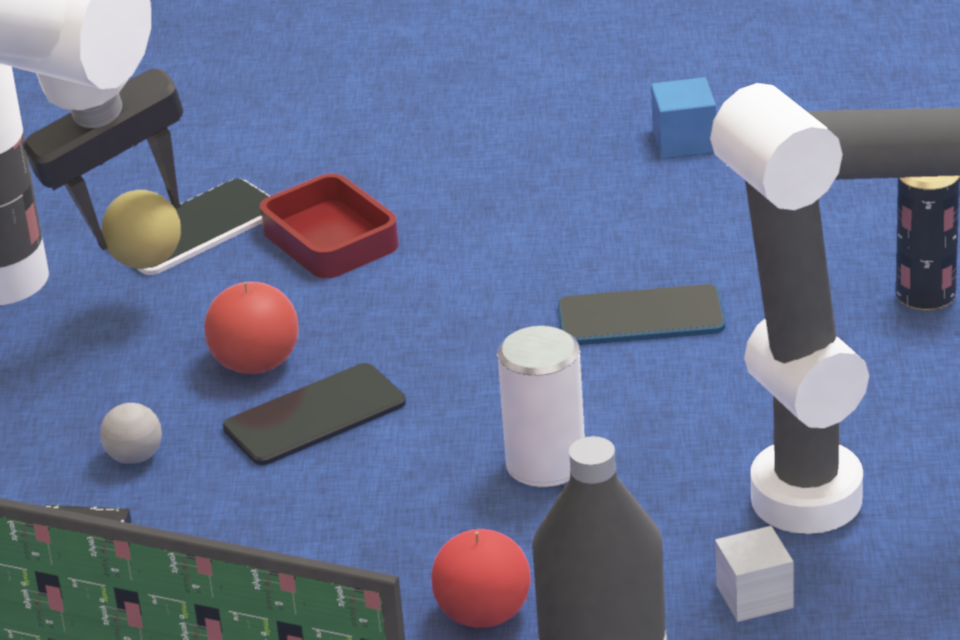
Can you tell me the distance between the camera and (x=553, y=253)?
2.682 m

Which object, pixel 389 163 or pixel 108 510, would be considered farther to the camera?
pixel 389 163

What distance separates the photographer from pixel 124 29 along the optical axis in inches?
93.91

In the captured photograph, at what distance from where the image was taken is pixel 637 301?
2595 millimetres

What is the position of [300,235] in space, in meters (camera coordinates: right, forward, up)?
(-0.165, 2.682, 0.078)

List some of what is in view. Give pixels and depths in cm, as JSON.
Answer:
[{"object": "tray", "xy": [329, 225], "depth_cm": 274.1}, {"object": "phone", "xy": [313, 413], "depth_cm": 248.9}]

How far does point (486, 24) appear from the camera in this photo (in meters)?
3.047

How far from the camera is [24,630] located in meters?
1.826

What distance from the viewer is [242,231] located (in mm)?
2744

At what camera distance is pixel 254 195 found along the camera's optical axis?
278.4cm

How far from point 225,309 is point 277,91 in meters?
0.496

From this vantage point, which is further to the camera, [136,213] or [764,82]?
[764,82]

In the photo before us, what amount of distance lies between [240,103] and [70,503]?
64.9 centimetres

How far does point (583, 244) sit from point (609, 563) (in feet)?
2.612

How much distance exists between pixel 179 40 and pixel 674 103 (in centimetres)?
58.0

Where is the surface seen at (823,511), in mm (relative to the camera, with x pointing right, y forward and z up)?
(272, 2308, -152)

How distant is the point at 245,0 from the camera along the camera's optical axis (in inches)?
123.04
